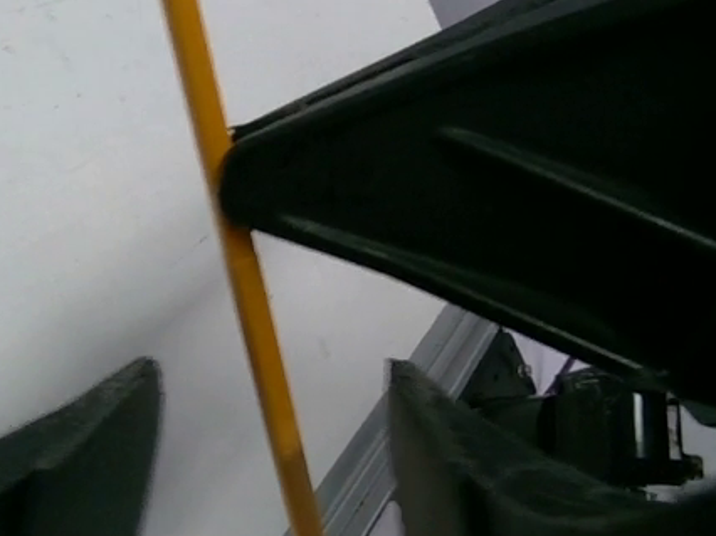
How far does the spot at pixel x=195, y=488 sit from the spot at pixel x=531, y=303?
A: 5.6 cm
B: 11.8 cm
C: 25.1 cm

C

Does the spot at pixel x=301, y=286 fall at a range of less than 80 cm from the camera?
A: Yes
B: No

A

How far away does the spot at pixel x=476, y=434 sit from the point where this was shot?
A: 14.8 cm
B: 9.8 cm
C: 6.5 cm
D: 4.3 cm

B

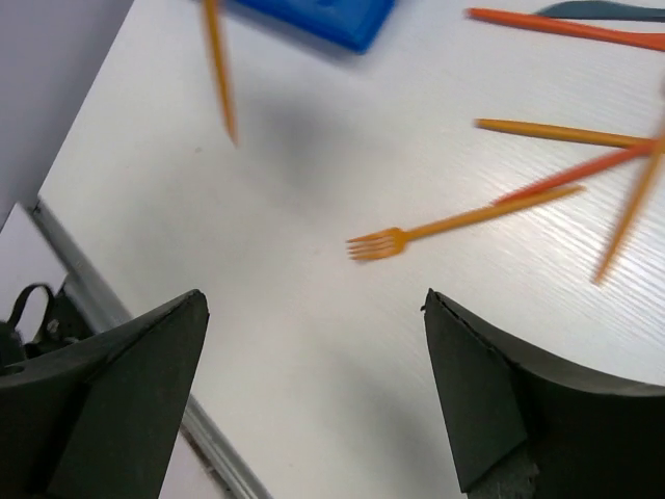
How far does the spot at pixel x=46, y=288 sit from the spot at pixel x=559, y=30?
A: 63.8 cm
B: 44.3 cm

A

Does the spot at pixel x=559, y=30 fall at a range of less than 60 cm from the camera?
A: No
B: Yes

B

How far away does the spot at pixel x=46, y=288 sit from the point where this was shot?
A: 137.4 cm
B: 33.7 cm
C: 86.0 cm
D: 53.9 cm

D

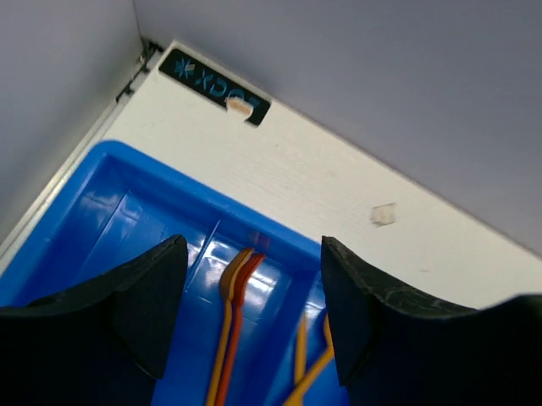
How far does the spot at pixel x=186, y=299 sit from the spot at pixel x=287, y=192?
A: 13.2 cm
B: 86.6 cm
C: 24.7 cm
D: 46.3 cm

A

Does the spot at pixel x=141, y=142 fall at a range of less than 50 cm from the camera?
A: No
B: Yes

B

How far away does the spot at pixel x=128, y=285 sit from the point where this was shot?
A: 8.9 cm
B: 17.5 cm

A

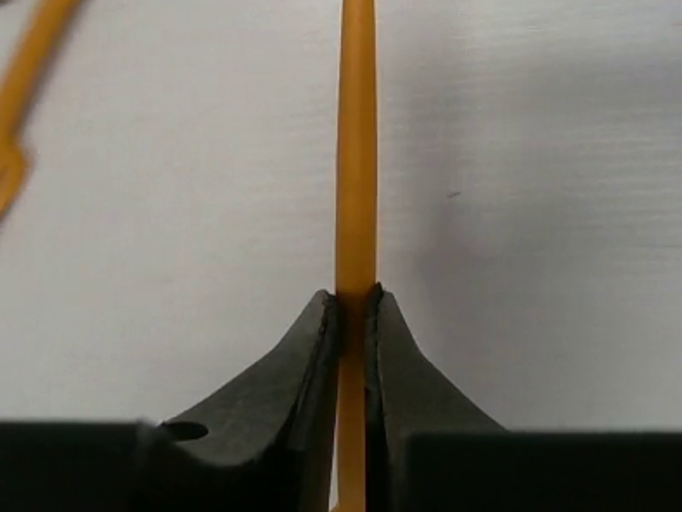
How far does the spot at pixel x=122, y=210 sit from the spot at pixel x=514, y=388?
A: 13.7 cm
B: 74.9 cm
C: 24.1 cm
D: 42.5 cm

A

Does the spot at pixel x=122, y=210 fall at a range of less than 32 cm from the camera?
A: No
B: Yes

B

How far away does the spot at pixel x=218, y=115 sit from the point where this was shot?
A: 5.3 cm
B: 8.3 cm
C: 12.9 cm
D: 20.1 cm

D

